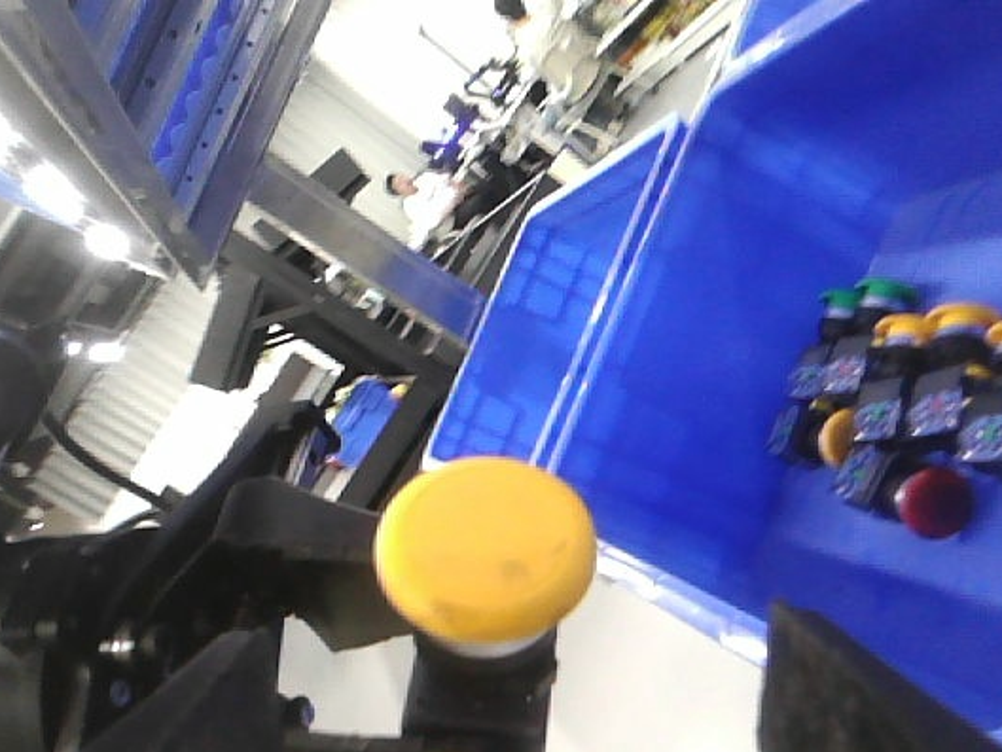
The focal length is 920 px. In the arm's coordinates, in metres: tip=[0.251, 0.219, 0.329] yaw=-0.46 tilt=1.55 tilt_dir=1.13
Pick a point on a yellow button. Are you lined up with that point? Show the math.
Yellow button: pixel (487, 548)
Going straight down, the gripper lands: right of the image
Offset right in the image ≈ -0.004 m
Offset up in the image ≈ 0.040 m
Image right, in the arm's axes = (cos(yaw), sin(yaw)) = (cos(-0.46), sin(-0.46)) = (0.896, -0.444)
Image up, in the arm's axes = (-sin(yaw), cos(yaw)) = (0.444, 0.896)
Move = offset right * image right + offset up * image up = -0.004 * (0.896, -0.444) + 0.040 * (0.444, 0.896) = (0.014, 0.038) m
New position = tip + move = (0.251, 0.219) + (0.014, 0.038) = (0.265, 0.257) m
Distance to move = sqrt(0.014^2 + 0.038^2) = 0.040 m
Lined up (within 0.02 m)? 0.040 >= 0.02, so no
